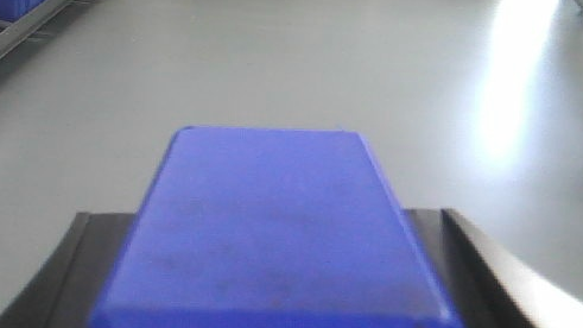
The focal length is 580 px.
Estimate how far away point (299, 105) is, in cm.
215.8
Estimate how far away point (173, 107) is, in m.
2.100
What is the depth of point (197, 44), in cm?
257.8
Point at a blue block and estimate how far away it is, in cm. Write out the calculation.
Position in the image: (272, 271)
Edges: (116, 262), (428, 262)
Span in pixels = 428 - 116 = 312 px
Actual span: about 4.1 cm
Depth = focal length * actual span / span in pixels = 580 * 4.1 / 312 = 7.6 cm
